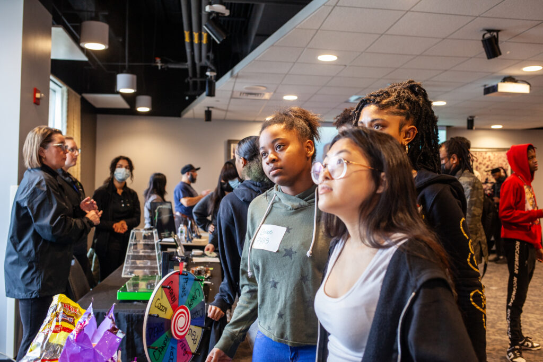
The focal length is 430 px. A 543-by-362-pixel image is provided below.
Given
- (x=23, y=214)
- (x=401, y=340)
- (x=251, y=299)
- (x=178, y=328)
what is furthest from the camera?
(x=23, y=214)

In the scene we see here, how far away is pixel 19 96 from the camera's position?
328 centimetres

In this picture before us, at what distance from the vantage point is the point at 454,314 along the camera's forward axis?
0.71 m

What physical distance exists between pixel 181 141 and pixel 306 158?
8365 mm

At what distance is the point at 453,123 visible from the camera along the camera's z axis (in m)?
9.37

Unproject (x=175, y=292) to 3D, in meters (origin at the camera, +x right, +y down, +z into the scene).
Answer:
(-0.28, 0.33, 1.26)

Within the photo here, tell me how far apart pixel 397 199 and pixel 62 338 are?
0.95 metres

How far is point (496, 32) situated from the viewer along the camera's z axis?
12.7 feet

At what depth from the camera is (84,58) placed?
5.48 m

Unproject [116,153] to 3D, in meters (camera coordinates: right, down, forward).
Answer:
(-3.33, -0.58, 9.24)

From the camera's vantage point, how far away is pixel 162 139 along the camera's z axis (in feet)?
31.0

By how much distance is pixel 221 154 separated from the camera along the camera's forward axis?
31.7 feet

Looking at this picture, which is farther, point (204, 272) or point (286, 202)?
point (204, 272)

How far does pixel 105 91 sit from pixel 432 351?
316 inches

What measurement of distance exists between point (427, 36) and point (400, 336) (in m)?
3.82

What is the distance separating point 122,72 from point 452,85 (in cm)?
528

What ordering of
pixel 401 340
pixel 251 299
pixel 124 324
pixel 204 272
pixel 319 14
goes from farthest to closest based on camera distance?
pixel 319 14 > pixel 204 272 > pixel 124 324 > pixel 251 299 > pixel 401 340

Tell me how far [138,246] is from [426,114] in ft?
7.96

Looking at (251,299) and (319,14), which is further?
(319,14)

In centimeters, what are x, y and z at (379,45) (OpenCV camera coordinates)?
(108, -135, 429)

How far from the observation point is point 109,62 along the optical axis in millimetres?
7207

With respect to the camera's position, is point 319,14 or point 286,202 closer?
point 286,202

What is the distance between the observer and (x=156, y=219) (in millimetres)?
3518
